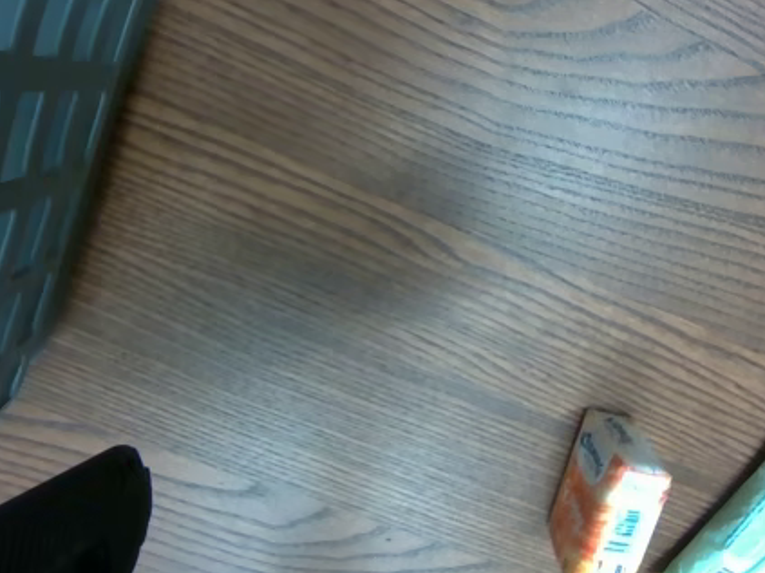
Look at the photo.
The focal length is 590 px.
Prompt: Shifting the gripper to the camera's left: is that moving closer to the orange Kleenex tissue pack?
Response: no

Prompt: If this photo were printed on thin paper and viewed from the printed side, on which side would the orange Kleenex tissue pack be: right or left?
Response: right

